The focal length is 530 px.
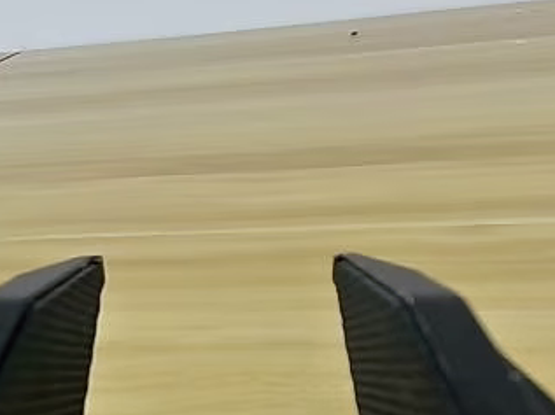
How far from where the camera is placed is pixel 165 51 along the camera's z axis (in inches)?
22.79

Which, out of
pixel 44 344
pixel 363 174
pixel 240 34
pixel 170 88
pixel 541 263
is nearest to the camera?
pixel 44 344

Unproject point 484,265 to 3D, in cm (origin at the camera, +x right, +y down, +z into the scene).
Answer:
(8.0, 2.3, 22.3)

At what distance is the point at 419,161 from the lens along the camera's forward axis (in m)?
0.304

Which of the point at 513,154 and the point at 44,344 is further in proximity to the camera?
the point at 513,154

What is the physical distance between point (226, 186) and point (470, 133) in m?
0.148

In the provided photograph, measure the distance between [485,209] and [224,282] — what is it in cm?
12.7

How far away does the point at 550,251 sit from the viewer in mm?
229

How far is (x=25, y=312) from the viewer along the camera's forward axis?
0.222ft

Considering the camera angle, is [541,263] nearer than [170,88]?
Yes

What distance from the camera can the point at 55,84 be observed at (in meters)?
0.501

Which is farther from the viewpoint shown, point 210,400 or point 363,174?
point 363,174

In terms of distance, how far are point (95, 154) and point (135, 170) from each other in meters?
0.044

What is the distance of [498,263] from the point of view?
0.223m

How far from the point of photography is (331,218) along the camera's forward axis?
0.839 ft

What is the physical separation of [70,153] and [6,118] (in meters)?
0.122

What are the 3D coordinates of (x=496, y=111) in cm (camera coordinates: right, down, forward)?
(13.6, -6.1, 35.7)

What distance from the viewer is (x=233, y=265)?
0.738 ft

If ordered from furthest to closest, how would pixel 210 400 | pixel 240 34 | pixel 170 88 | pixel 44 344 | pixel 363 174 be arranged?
1. pixel 240 34
2. pixel 170 88
3. pixel 363 174
4. pixel 210 400
5. pixel 44 344

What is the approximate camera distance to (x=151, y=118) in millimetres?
395

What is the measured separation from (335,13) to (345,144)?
0.336 metres

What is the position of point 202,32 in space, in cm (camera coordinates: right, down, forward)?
(-8.9, -20.6, 61.7)

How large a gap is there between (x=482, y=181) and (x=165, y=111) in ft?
0.778
